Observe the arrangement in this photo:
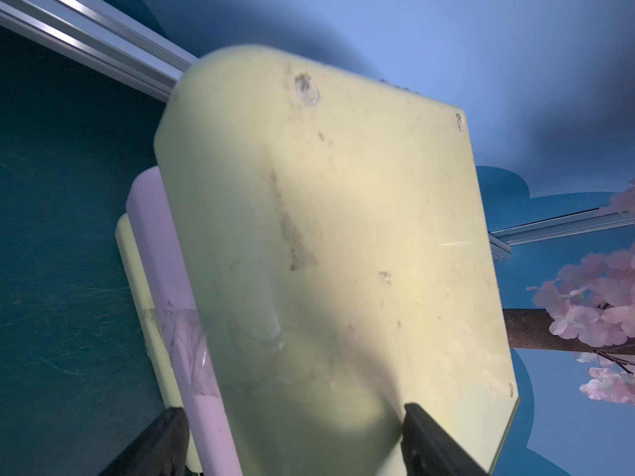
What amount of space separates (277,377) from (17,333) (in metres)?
0.232

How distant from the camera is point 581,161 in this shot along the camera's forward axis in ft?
1.437

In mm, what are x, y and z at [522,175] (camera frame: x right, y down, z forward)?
(338, -96, 479)

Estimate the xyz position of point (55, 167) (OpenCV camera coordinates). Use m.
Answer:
(-0.215, -0.054, 0.200)

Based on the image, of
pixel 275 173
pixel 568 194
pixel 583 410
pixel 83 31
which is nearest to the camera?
pixel 275 173

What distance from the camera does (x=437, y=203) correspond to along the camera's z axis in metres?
0.142

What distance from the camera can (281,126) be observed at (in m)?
0.079

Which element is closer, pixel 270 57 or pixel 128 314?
pixel 270 57

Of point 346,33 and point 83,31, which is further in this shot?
point 346,33

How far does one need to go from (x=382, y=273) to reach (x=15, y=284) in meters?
0.258

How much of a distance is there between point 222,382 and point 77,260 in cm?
20.9

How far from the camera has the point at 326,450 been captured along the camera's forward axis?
0.248 ft

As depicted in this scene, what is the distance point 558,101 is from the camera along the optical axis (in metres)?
0.323

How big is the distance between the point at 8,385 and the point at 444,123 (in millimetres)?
330

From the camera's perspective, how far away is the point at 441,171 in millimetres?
150

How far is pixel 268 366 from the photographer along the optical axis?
7.4 cm

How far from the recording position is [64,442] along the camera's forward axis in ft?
0.594
